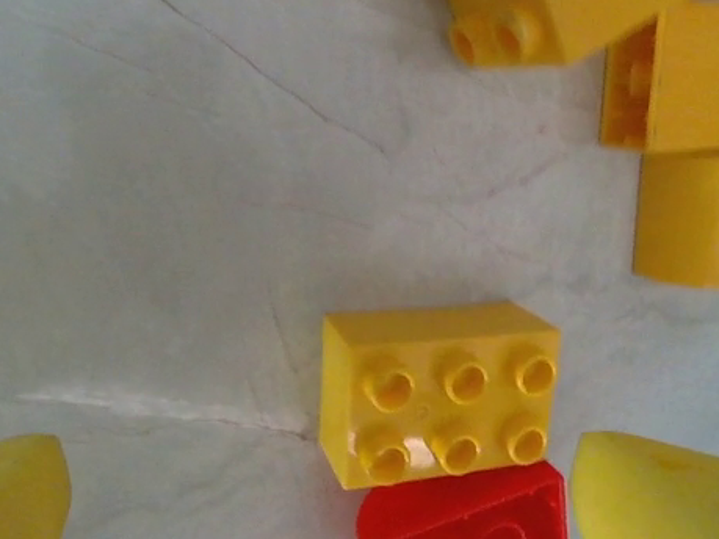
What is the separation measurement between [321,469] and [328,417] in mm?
18

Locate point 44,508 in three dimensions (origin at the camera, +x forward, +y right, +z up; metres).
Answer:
(0.085, -0.044, -0.034)

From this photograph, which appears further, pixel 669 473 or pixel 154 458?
pixel 154 458

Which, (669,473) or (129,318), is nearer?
(669,473)

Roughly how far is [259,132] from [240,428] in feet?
0.214

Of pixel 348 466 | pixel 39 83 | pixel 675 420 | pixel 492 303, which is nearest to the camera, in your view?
pixel 39 83

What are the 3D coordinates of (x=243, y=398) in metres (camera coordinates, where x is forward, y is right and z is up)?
(0.135, -0.026, -0.028)

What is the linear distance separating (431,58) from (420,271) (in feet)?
0.153

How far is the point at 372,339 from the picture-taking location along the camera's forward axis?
0.407ft

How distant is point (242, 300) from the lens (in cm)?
12.9

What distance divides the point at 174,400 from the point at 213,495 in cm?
2.6

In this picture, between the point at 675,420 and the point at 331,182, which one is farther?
the point at 675,420

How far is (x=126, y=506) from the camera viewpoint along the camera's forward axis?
13.4cm

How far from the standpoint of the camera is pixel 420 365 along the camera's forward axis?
124 mm

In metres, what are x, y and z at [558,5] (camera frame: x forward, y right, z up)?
(0.100, 0.032, 0.043)

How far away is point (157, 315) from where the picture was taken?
4.88 inches

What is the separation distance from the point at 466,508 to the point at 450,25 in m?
0.101

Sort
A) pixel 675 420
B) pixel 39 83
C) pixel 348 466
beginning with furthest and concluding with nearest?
1. pixel 675 420
2. pixel 348 466
3. pixel 39 83

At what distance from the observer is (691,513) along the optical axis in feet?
0.231

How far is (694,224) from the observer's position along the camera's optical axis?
0.484 feet

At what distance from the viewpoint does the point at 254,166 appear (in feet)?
0.400

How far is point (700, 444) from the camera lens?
0.187 meters

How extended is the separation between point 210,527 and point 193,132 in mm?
89
